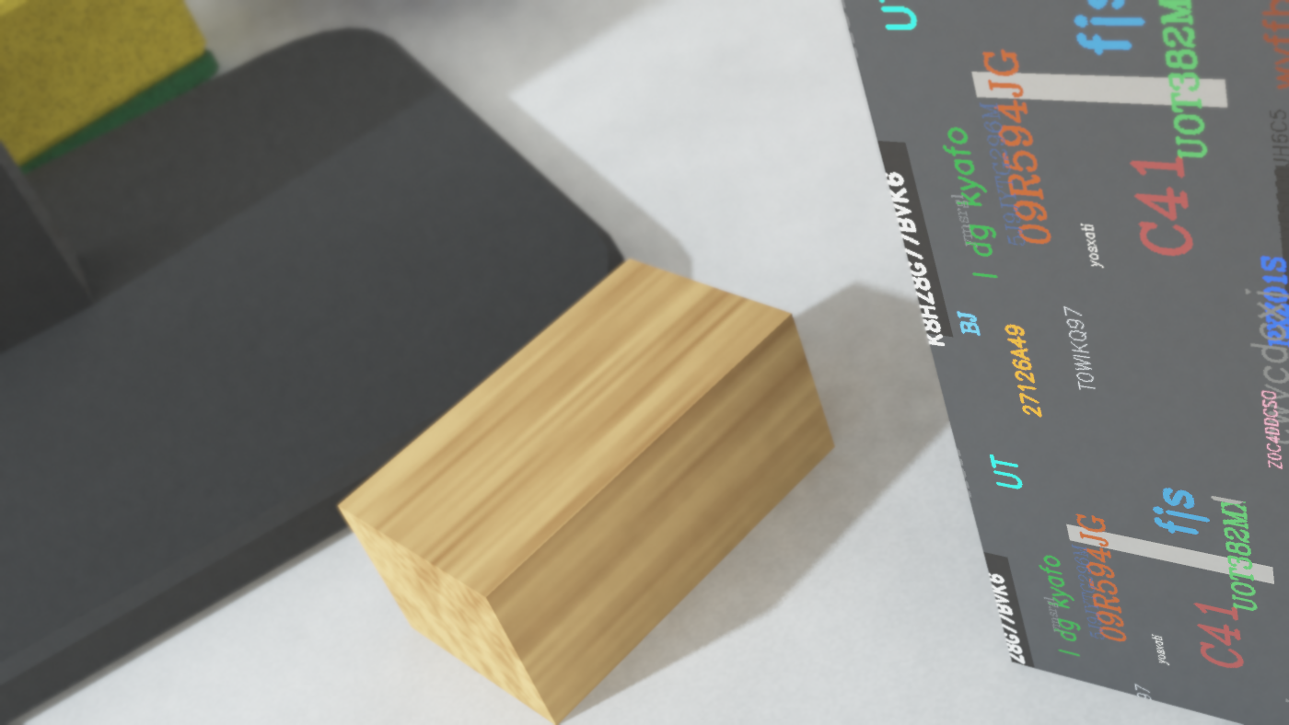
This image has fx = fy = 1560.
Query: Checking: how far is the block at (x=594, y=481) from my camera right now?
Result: 18.8 cm
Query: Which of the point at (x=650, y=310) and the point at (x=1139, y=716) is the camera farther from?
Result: The point at (x=650, y=310)
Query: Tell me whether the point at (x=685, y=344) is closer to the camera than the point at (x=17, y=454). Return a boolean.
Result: True
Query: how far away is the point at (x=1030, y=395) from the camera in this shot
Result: 14.7 cm
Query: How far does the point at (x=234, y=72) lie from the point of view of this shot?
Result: 36.4 cm
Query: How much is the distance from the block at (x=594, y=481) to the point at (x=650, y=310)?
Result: 3.3 cm
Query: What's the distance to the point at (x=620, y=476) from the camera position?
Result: 18.8 cm
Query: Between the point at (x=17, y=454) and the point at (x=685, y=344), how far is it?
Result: 12.7 cm
